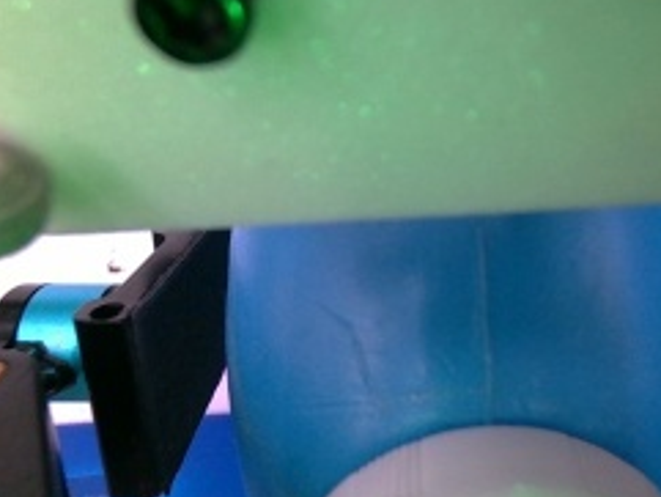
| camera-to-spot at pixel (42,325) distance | 0.08 m |
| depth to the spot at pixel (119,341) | 0.07 m |
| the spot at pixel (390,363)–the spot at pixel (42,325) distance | 0.05 m |
